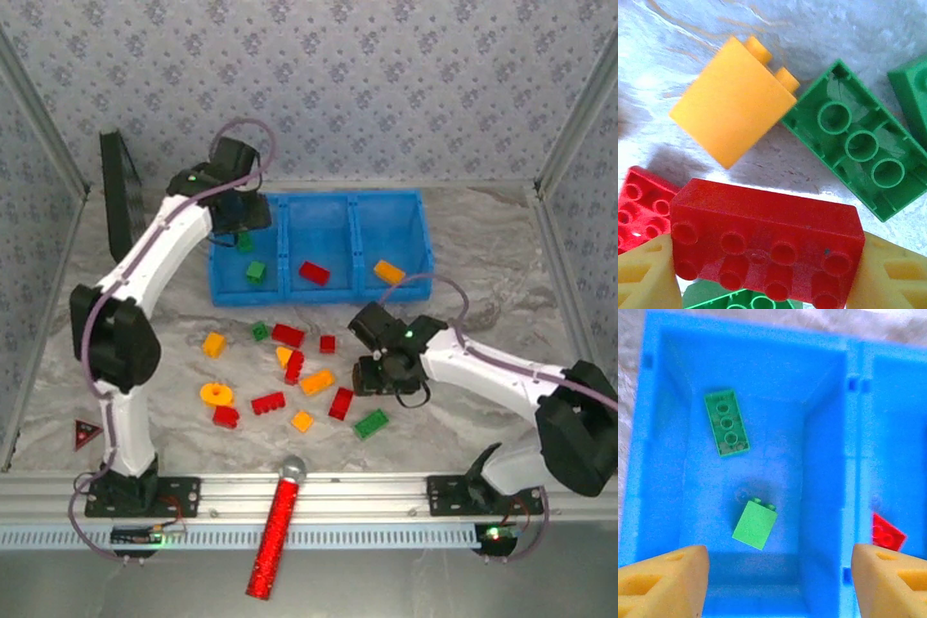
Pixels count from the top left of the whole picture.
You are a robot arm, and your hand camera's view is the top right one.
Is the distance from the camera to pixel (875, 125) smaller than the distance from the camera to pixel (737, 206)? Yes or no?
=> No
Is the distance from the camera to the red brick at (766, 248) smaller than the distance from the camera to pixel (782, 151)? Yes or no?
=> Yes
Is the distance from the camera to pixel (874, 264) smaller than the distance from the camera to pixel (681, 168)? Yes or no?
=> Yes
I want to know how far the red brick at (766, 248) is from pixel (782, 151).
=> 5.8 cm
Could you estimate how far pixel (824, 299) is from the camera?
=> 8.1 cm
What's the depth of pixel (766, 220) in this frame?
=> 7.6 cm
